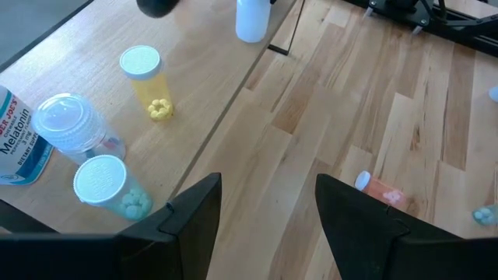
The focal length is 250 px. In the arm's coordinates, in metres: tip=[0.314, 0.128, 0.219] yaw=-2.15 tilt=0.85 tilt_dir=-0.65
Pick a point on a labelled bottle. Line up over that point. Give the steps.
Labelled bottle: at (15, 140)
Where the gripper would land: (246, 247)
Offset right in the image ≈ -0.159 m
Offset up in the image ≈ 0.043 m
Image right, in the arm's axes = (cos(yaw), sin(yaw)) = (cos(-2.15), sin(-2.15)) = (-0.547, -0.837)
Image up, in the arm's axes = (-sin(yaw), cos(yaw)) = (0.837, -0.547)
Move = offset right * image right + offset up * image up = -0.159 * (-0.547, -0.837) + 0.043 * (0.837, -0.547) = (0.123, 0.110) m
Goal = tip + move = (0.314, 0.128) + (0.123, 0.110) = (0.437, 0.238) m
Length of the move = sqrt(0.123^2 + 0.110^2) = 0.165 m
Lined up to begin with (within 0.02 m)? 0.165 >= 0.02, so no
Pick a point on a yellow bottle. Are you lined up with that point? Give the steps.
Yellow bottle: at (152, 81)
Where the gripper would land: (246, 247)
Offset right in the image ≈ -0.076 m
Offset up in the image ≈ 0.084 m
Image right, in the arm's axes = (cos(yaw), sin(yaw)) = (cos(-2.15), sin(-2.15)) = (-0.547, -0.837)
Image up, in the arm's axes = (-sin(yaw), cos(yaw)) = (0.837, -0.547)
Move = offset right * image right + offset up * image up = -0.076 * (-0.547, -0.837) + 0.084 * (0.837, -0.547) = (0.112, 0.018) m
Goal = tip + move = (0.314, 0.128) + (0.112, 0.018) = (0.426, 0.146) m
Length of the move = sqrt(0.112^2 + 0.018^2) = 0.113 m
Lined up (within 0.02 m)? 0.113 >= 0.02, so no
